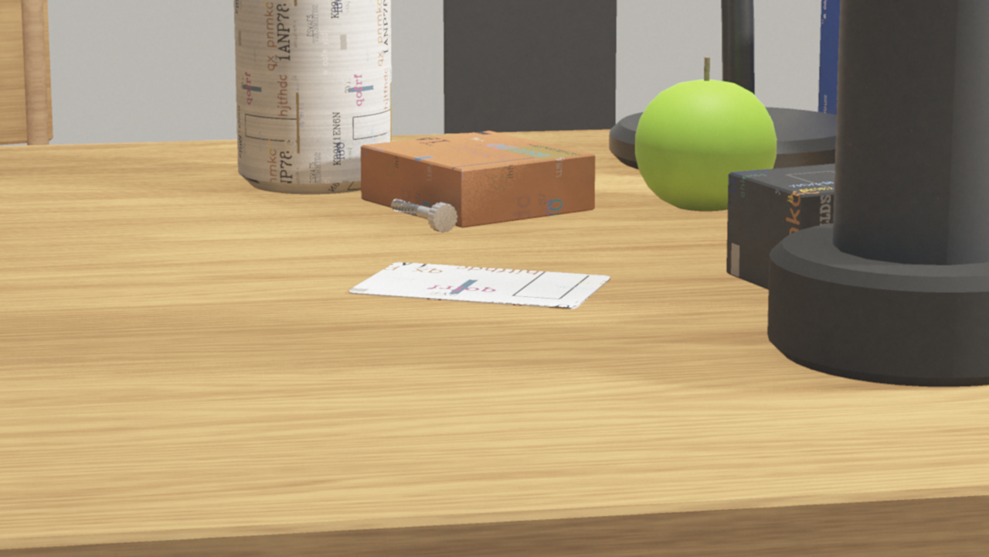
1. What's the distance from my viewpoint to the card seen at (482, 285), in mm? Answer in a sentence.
By my estimate, the card seen at (482, 285) is 860 mm from the camera.
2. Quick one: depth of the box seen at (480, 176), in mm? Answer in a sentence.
The box seen at (480, 176) lies at roughly 971 mm from the camera.
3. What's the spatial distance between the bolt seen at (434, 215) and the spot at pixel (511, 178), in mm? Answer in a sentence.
The bolt seen at (434, 215) and the spot at pixel (511, 178) are 43 mm apart.
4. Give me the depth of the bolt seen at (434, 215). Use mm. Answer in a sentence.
The range from the camera to the bolt seen at (434, 215) is 957 mm.
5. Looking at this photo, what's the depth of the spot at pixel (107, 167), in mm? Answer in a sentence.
By my estimate, the spot at pixel (107, 167) is 1117 mm from the camera.
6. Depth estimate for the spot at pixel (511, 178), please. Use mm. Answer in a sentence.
The z-distance from the camera to the spot at pixel (511, 178) is 980 mm.
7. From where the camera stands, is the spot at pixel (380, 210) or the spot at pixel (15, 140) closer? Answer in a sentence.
The spot at pixel (380, 210) and the spot at pixel (15, 140) differ in depth, and the closer of them is the spot at pixel (380, 210).
